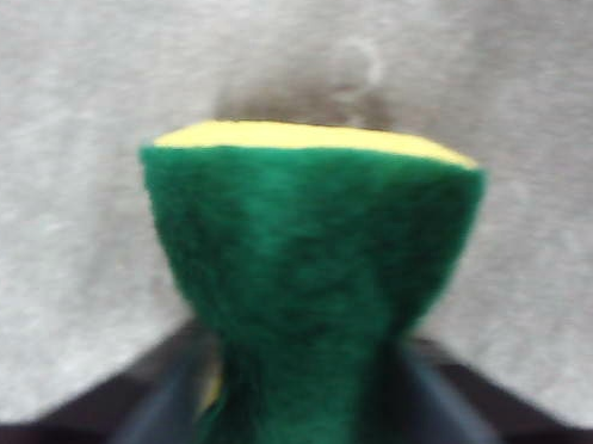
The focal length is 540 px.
the spot at pixel x=286, y=171 depth from viewpoint	104 mm
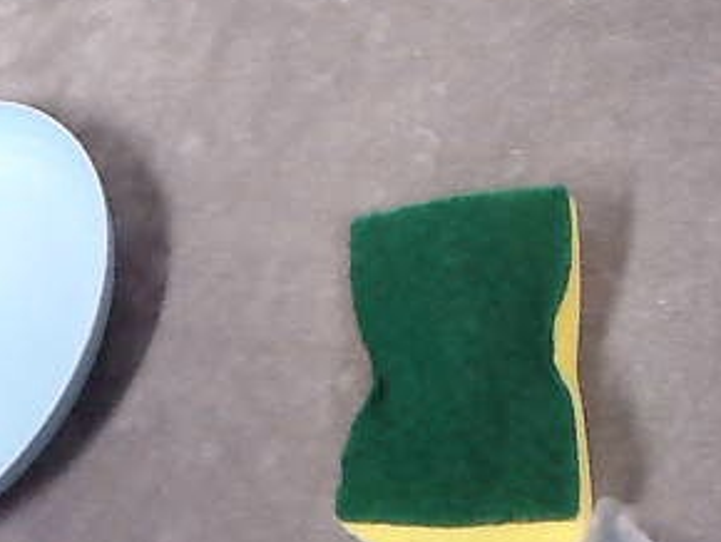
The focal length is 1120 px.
the spot at pixel x=622, y=269 depth from viewpoint	352 mm
